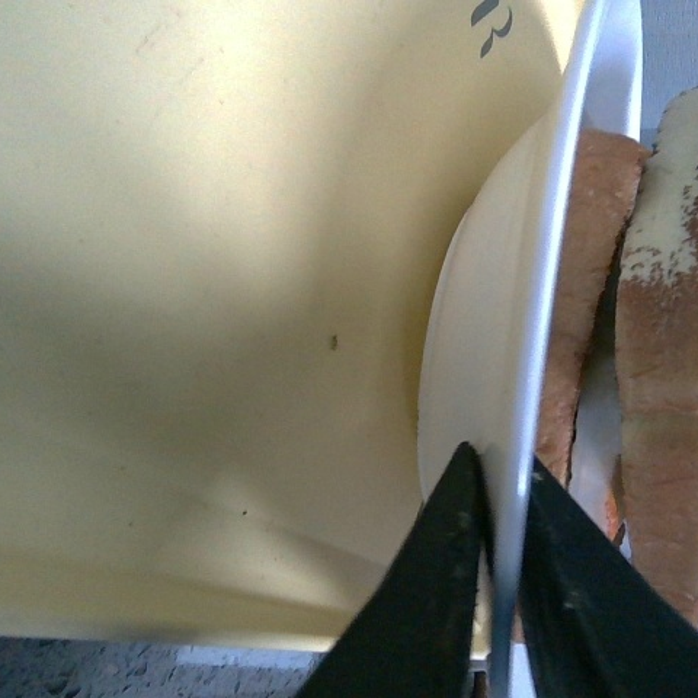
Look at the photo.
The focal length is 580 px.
Q: What distance separates the slice @ (688, 253) from the camera?
A: 4.1 cm
B: 2.6 cm
C: 10.2 cm
D: 6.5 cm
A: C
Q: Which direction and how far sideways to align the fingertips with the slice @ (688, 253)?
A: 3.5 cm to the left
B: 3.5 cm to the right
A: B
